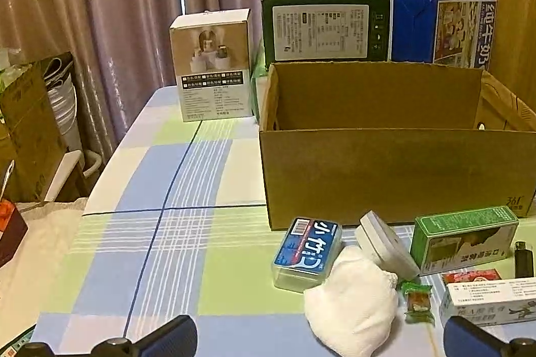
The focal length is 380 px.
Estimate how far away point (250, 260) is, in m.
0.408
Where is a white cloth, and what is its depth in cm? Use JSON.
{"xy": [349, 311], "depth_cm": 31.6}
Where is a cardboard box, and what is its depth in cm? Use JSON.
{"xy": [355, 139], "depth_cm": 36.5}
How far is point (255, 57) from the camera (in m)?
0.625
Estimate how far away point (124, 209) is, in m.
0.469
